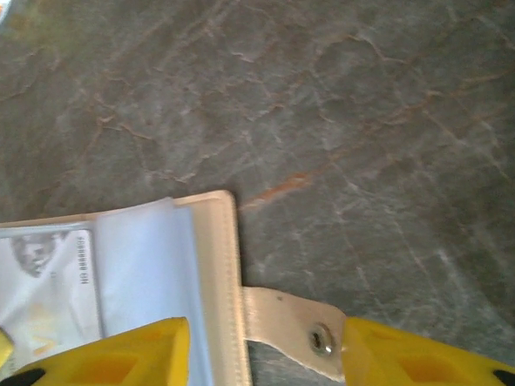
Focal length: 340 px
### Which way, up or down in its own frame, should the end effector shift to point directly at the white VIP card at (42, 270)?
down

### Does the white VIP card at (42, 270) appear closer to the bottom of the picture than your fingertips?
no

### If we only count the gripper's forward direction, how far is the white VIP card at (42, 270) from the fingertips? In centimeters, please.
7.4 centimeters

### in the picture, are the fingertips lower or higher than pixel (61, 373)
higher

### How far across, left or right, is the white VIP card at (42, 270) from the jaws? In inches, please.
4.6 inches to the left

